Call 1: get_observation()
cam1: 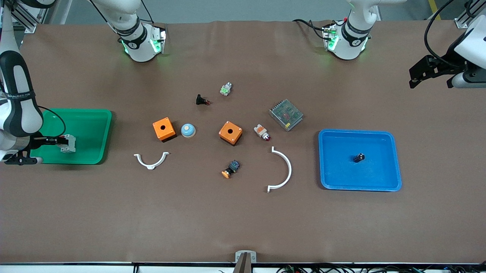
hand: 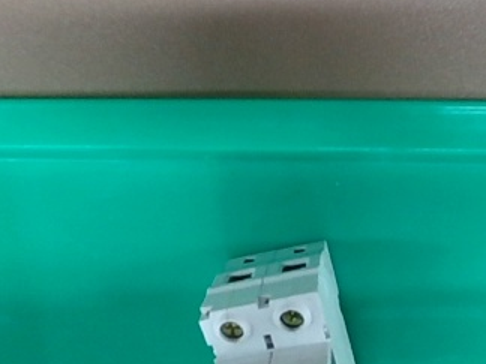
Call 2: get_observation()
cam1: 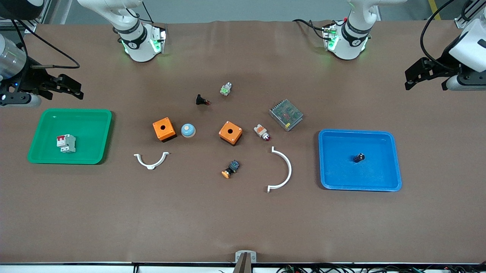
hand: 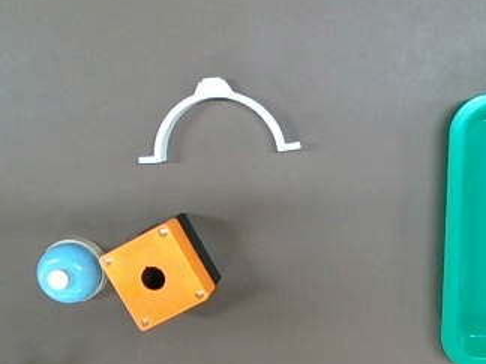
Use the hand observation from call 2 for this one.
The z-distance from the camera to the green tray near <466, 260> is 54.1 cm.
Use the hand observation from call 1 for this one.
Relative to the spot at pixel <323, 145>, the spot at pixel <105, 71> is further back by 3.1 cm.
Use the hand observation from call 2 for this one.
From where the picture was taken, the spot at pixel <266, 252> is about 57.4 cm away.
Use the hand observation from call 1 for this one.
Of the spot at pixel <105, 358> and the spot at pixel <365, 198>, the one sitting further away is the spot at pixel <105, 358>.
